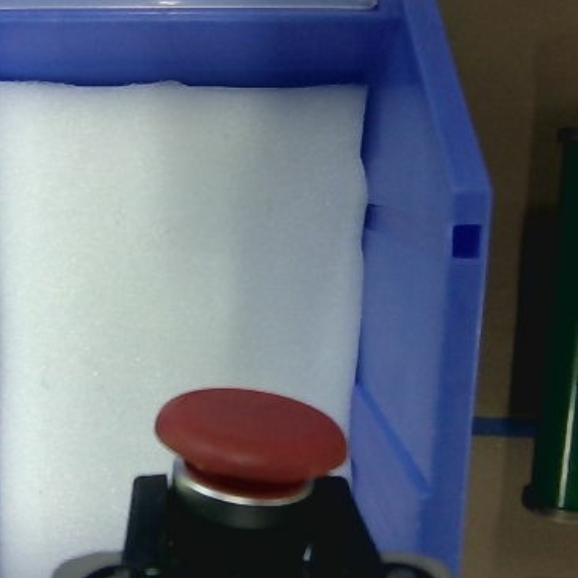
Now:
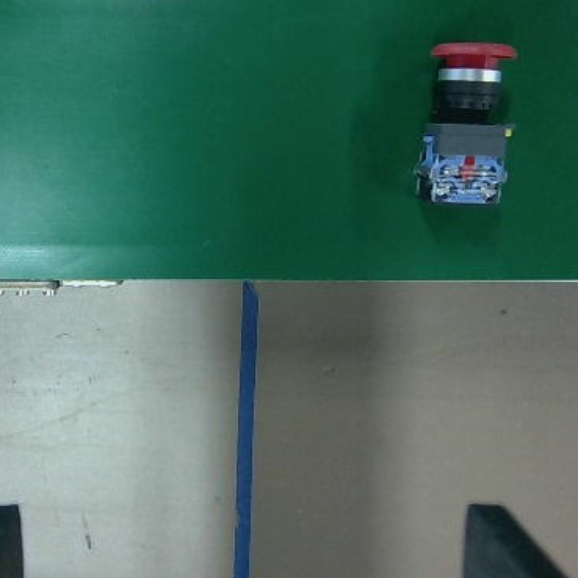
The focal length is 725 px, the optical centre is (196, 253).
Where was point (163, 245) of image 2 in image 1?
out of view
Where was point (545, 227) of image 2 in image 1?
out of view
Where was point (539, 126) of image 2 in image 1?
out of view
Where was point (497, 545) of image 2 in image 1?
on the gripper
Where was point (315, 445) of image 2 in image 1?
out of view
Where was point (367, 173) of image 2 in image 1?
out of view
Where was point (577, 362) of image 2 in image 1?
out of view
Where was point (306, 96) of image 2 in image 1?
out of view
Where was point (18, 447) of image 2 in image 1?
out of view
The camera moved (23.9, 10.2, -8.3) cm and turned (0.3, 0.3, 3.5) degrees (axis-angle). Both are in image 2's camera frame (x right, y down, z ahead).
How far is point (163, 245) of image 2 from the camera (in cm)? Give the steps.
Same point in image 1: out of view, so can't triangulate
Depth by eye ~ 38.5 cm
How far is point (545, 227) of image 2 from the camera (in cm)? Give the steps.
Same point in image 1: out of view, so can't triangulate
Depth by eye ~ 37.8 cm
